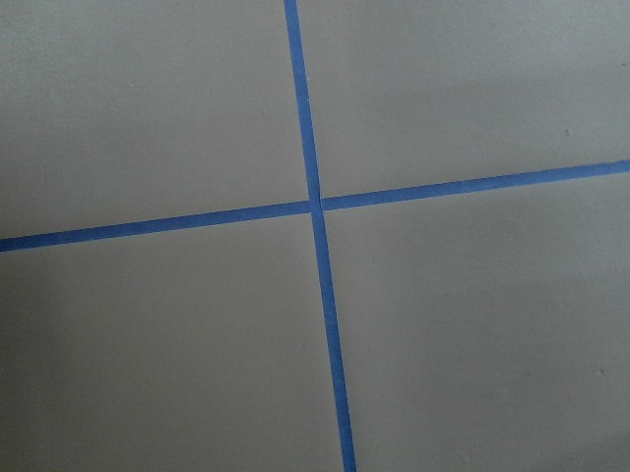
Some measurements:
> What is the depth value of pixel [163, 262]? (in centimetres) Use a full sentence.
The estimated depth of pixel [163, 262] from the camera is 35.9 centimeters.
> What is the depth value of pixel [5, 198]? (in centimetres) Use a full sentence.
The estimated depth of pixel [5, 198] from the camera is 36.0 centimeters.
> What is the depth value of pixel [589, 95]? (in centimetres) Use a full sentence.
The estimated depth of pixel [589, 95] from the camera is 36.3 centimeters.
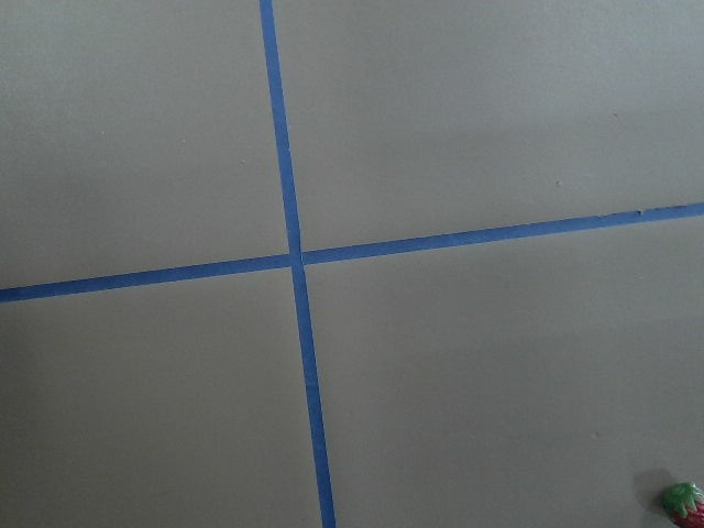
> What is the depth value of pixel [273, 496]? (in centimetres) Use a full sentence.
The estimated depth of pixel [273, 496] from the camera is 37.1 centimeters.
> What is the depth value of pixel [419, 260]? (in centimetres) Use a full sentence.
The estimated depth of pixel [419, 260] from the camera is 38.5 centimeters.
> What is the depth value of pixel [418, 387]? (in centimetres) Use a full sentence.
The estimated depth of pixel [418, 387] from the camera is 38.0 centimeters.
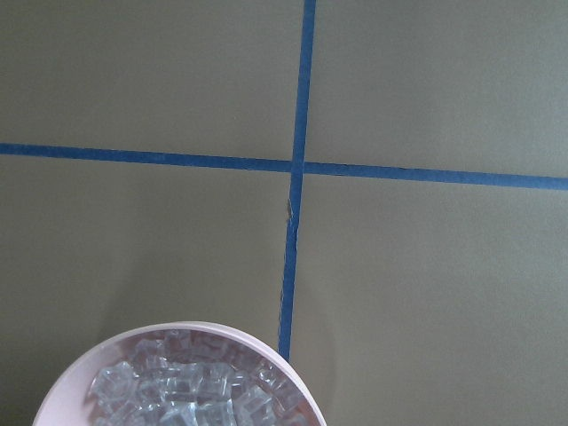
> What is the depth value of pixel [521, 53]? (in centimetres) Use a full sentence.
The estimated depth of pixel [521, 53] from the camera is 34.7 centimeters.
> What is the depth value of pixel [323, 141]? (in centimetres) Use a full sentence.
The estimated depth of pixel [323, 141] from the camera is 35.5 centimeters.
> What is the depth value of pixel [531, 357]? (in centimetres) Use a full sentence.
The estimated depth of pixel [531, 357] from the camera is 34.4 centimeters.
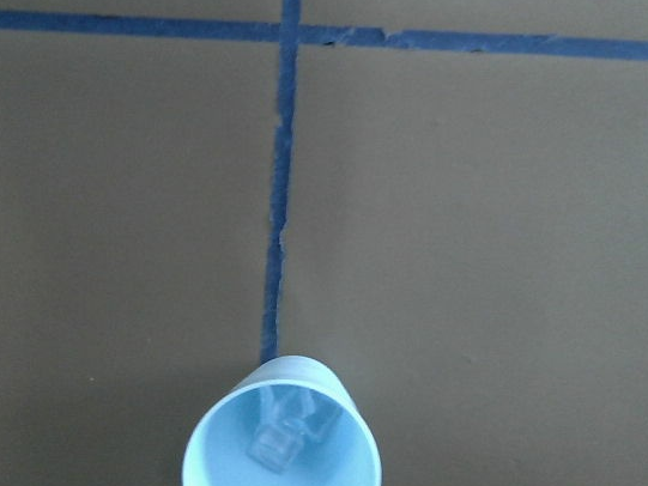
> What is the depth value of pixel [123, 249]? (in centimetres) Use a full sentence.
The estimated depth of pixel [123, 249] from the camera is 29.1 centimeters.
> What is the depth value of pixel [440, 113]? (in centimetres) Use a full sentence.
The estimated depth of pixel [440, 113] from the camera is 28.7 centimeters.
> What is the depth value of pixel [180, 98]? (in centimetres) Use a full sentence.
The estimated depth of pixel [180, 98] from the camera is 28.7 centimeters.
